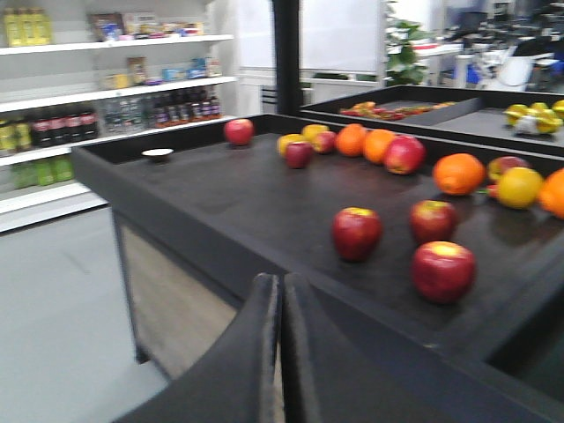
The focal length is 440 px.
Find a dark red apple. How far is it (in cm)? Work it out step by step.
Pixel: (238, 129)
Edge pixels: (224, 132), (254, 132)
Apparent size = 254 − 224 = 30 px
Real size ≈ 10.0 cm
Depth = focal length × real size / apparent size = 440 × 10.0 / 30 = 146.7 cm
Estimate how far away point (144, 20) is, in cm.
307.1
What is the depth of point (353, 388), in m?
0.067
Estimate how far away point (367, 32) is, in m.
2.038
